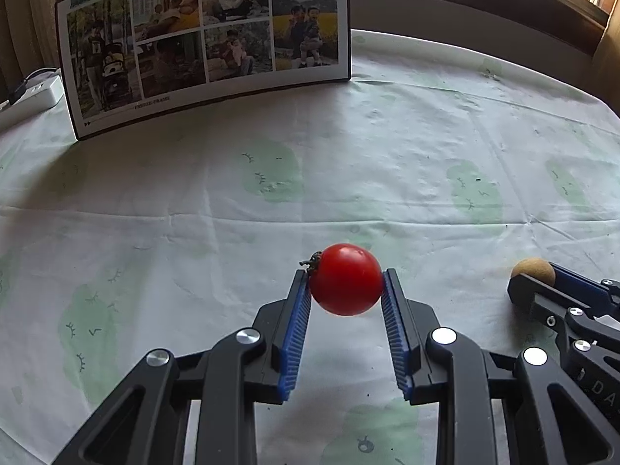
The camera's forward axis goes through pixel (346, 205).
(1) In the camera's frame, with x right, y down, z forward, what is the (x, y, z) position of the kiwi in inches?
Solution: (4.2, 1.5, 5.9)
